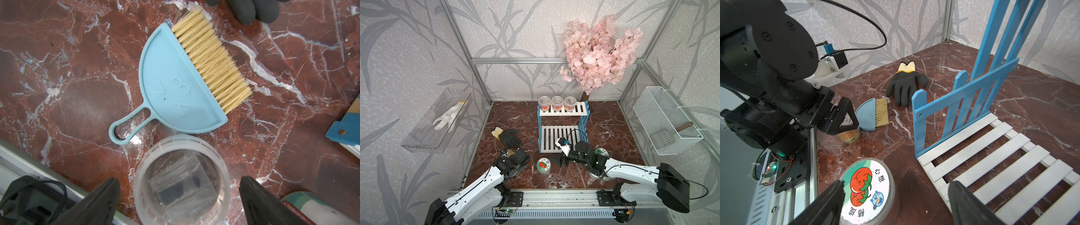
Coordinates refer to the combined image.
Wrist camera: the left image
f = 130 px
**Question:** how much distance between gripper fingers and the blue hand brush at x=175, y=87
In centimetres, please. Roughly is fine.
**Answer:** 9 cm

